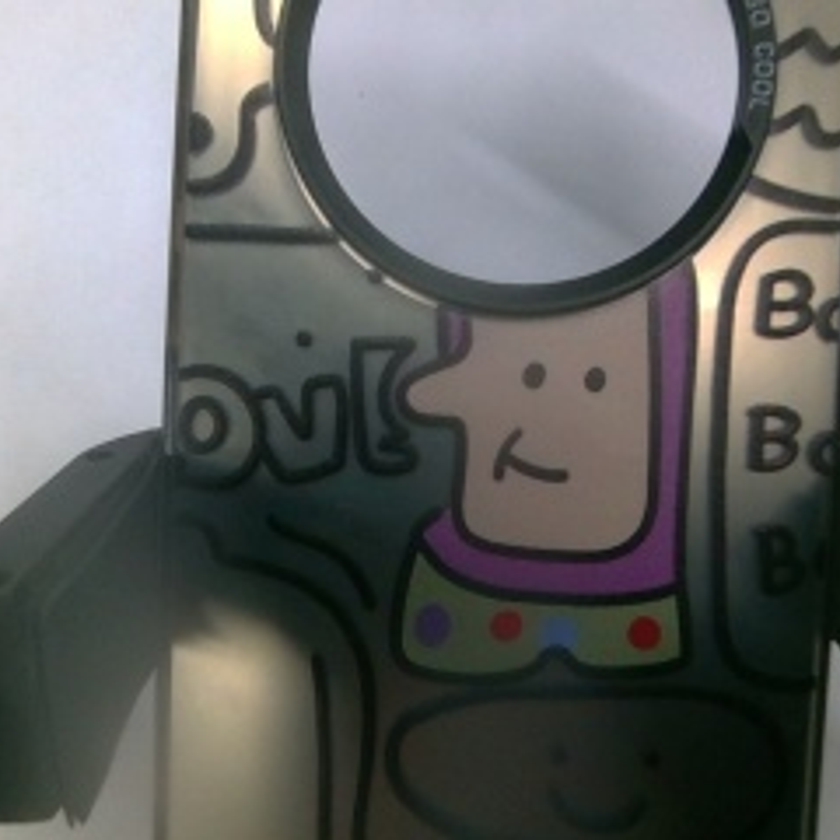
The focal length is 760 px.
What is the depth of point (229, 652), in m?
0.08
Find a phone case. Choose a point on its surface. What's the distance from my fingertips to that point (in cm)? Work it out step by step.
Where the fingertips would meet: pixel (482, 463), depth: about 11.2 cm
Phone case: pixel (600, 645), depth: about 7.5 cm
Ahead = object depth - fingertip depth = 7.5 - 11.2 = -3.7 cm
Right of the fingertips: about 0.9 cm
Down from the fingertips: about 1.6 cm
Distance = sqrt(ahead^2 + right^2 + down^2) = sqrt((-3.7)^2 + 0.9^2 + 1.6^2) = 4.1 cm
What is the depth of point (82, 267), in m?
0.14
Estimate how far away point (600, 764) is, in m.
0.08
